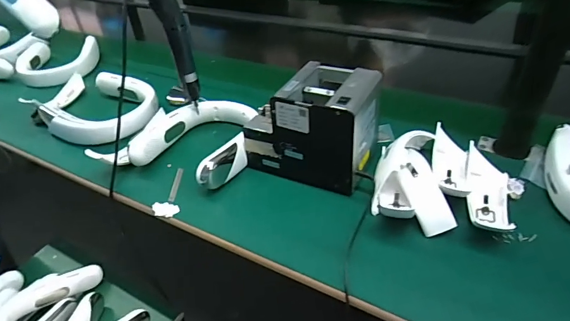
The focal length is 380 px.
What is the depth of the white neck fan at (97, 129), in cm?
80.8
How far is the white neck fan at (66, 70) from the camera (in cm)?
100.0
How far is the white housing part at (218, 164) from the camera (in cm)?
60.7
